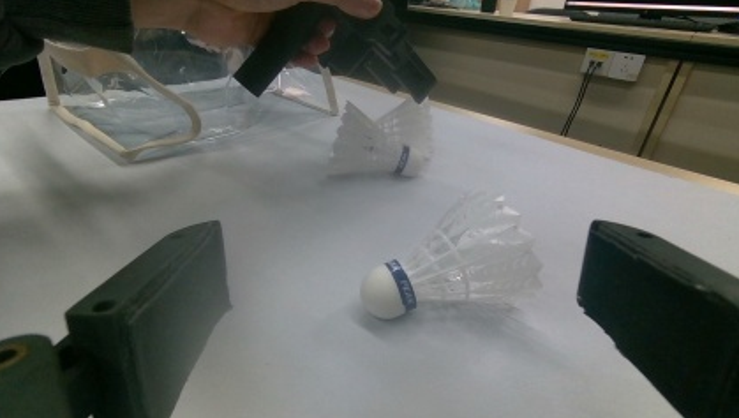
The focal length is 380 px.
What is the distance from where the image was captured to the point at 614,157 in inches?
18.18

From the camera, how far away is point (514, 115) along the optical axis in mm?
1587

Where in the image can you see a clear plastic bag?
[127, 111]

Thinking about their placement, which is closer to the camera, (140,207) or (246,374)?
(246,374)

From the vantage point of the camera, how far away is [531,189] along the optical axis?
0.326m

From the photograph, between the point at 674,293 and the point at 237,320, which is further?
the point at 237,320

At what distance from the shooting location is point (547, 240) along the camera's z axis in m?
0.260

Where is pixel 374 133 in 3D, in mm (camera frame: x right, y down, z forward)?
(4, -61, 312)

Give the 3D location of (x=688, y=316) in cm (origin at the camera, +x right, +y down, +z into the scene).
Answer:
(5.7, 1.9, 6.8)

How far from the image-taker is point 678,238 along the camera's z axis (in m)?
0.271

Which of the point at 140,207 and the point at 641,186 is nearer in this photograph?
the point at 140,207

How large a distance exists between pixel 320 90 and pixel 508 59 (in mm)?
1261

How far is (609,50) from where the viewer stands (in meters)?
1.283

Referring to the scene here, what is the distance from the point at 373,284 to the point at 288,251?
0.073m

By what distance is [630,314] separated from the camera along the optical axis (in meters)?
0.081

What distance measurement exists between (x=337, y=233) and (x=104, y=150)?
0.784 feet

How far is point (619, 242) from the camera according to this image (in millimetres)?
82
